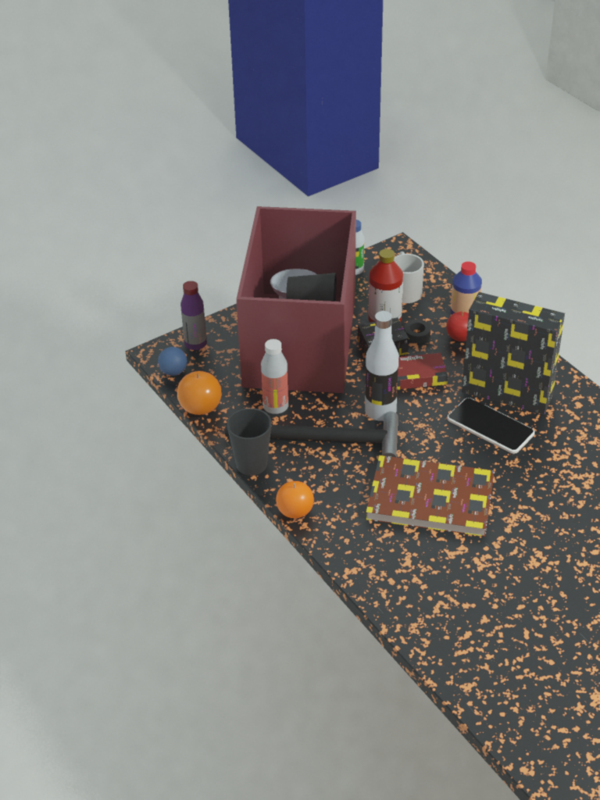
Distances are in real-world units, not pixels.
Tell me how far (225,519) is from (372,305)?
2.535 feet

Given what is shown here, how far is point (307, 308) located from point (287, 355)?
0.405 feet

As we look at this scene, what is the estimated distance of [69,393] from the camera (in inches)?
140.31

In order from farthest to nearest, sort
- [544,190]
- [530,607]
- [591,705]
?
1. [544,190]
2. [530,607]
3. [591,705]

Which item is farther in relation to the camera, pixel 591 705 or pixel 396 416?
pixel 396 416

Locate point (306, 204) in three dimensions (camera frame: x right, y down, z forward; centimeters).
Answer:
(2.1, -61.4, 419.3)

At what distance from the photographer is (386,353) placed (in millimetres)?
2432

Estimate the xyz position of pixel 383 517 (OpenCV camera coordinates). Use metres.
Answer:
(0.146, 0.206, 2.340)

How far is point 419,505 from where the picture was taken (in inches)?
92.38

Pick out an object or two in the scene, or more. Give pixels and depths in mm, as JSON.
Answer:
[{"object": "bottle", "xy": [465, 287], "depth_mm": 2692}, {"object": "ball", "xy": [172, 361], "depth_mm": 2601}]

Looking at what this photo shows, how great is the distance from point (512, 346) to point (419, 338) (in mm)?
274

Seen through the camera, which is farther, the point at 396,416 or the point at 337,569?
the point at 396,416

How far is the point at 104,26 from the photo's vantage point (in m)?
5.085

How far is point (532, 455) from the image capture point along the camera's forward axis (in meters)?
2.459

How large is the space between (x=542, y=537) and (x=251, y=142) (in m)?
2.417

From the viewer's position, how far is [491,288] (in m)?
3.862

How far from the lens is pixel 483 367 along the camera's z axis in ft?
8.285

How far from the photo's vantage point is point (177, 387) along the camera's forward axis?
2.614 meters
